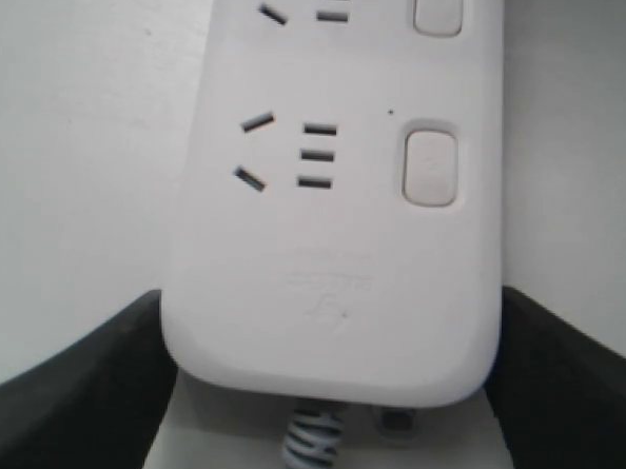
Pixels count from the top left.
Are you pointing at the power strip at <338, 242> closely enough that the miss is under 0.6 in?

No.

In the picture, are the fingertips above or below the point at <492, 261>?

Below.

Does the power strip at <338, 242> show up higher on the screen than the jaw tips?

Yes.

